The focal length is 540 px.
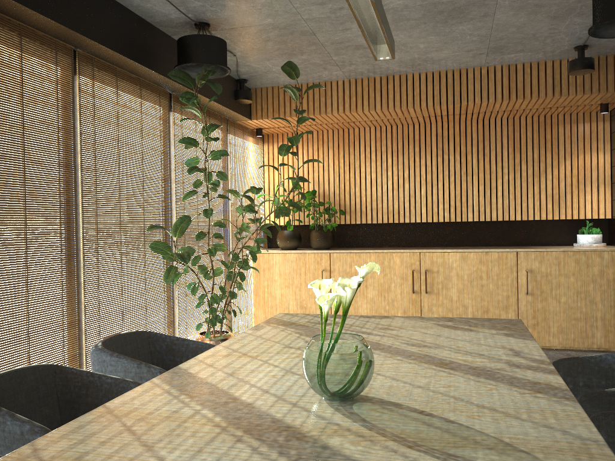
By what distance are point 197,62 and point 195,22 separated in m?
0.42

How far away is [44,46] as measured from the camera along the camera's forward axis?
154 inches

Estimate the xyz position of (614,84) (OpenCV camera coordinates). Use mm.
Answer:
(3469, -1659, 6054)

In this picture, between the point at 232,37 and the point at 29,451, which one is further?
the point at 232,37

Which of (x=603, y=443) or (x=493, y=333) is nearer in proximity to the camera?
(x=603, y=443)

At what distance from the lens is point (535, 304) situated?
6800 millimetres

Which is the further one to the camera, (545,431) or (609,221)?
(609,221)

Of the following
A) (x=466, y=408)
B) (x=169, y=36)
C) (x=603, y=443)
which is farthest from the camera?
(x=169, y=36)

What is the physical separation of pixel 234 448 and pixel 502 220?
6534 millimetres

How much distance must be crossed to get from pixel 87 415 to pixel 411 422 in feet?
3.94

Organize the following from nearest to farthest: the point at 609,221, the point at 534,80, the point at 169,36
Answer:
the point at 169,36
the point at 534,80
the point at 609,221

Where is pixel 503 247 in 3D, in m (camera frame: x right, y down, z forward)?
(2.69, 0.23, 7.36)

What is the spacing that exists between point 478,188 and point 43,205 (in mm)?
5856

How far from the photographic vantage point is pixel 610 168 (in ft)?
23.3

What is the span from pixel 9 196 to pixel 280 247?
462cm

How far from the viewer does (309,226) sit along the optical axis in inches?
331

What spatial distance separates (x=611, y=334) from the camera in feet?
21.6

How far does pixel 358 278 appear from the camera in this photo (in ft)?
7.07

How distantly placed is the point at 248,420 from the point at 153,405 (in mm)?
441

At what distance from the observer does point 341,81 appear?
6.88 m

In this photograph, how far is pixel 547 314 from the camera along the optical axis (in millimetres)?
6764

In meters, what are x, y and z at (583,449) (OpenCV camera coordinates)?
(0.84, 0.67, 1.63)

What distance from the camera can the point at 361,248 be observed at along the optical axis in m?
7.88
